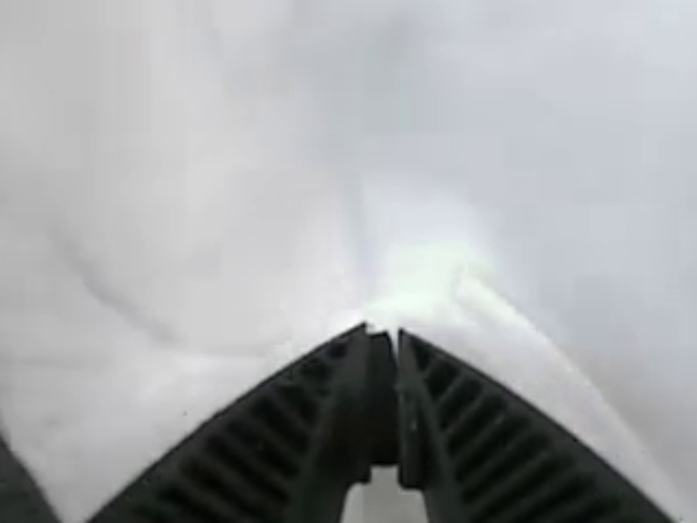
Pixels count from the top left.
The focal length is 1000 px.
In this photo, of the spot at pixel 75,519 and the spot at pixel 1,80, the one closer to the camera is the spot at pixel 1,80.
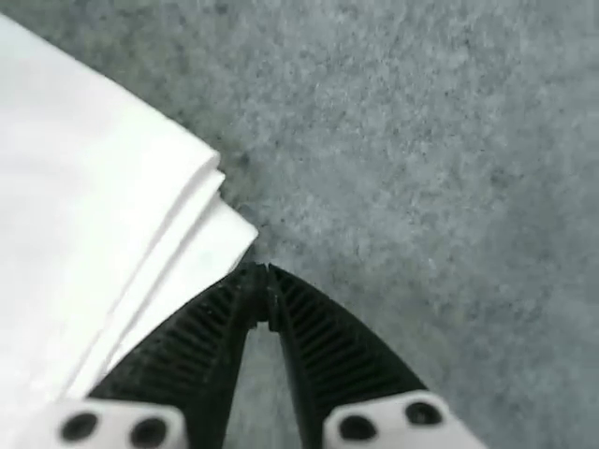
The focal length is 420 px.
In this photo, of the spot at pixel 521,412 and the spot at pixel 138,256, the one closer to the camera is the spot at pixel 138,256.
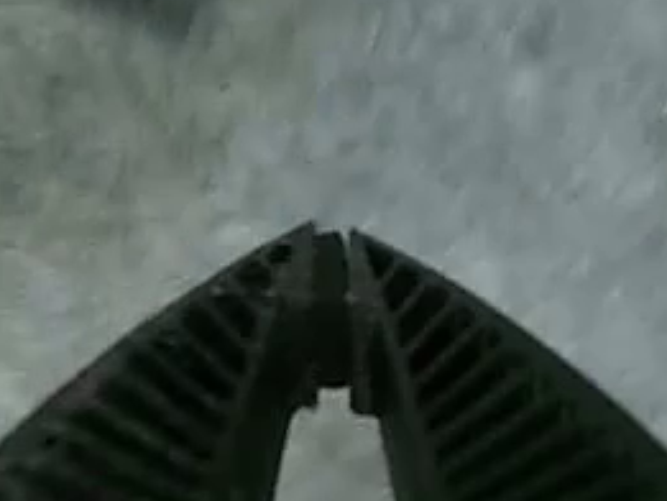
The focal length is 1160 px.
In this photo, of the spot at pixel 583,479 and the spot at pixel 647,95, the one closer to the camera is the spot at pixel 583,479.
